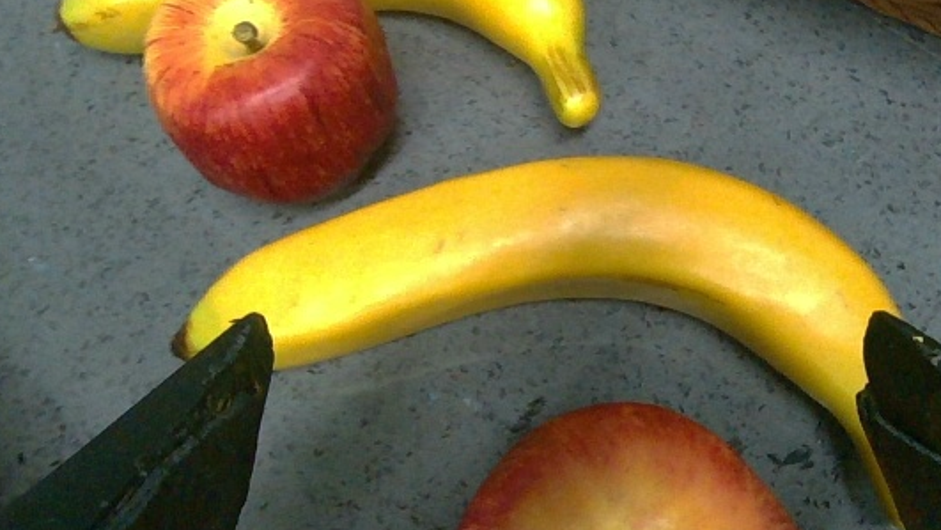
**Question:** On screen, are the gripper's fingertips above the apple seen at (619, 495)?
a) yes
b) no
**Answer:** a

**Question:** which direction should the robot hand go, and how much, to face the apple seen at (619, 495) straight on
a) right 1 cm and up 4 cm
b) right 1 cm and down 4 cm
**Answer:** b

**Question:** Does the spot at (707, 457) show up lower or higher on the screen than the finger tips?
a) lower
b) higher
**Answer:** a

